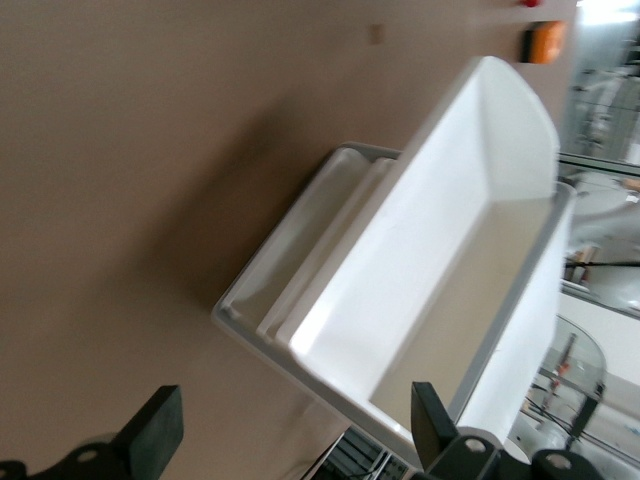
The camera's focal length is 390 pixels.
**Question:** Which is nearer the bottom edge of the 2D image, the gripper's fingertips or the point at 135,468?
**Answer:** the point at 135,468

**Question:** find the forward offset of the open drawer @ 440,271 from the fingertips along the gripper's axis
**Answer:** around 232 mm

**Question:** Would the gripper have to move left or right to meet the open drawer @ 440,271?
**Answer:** right

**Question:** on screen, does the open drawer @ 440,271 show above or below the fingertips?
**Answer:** above

